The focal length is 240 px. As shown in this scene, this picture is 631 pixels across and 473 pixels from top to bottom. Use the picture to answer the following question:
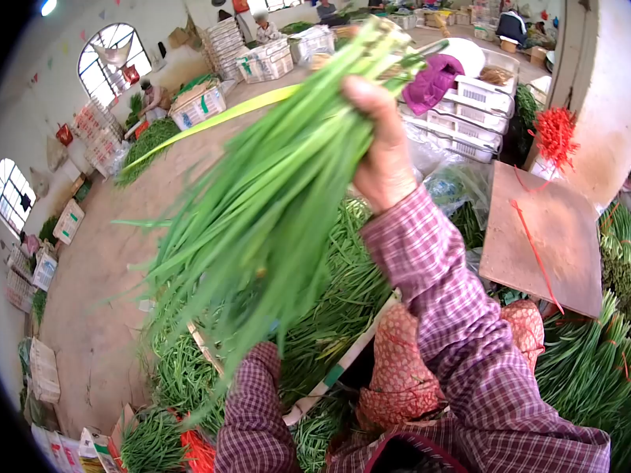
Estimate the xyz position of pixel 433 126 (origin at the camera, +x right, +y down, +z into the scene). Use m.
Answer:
(0.580, -0.559, 1.021)

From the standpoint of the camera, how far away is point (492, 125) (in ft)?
2.75

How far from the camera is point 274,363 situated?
0.52m

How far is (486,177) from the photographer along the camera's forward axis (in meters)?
0.85

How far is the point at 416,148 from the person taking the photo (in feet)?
3.42

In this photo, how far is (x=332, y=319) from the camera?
58.4 centimetres

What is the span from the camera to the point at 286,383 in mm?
503

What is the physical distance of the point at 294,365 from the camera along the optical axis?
1.708 ft

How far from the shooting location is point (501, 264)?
51.4 centimetres

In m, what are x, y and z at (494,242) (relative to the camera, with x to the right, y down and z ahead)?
(0.515, 0.021, 0.561)

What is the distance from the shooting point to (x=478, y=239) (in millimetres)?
798
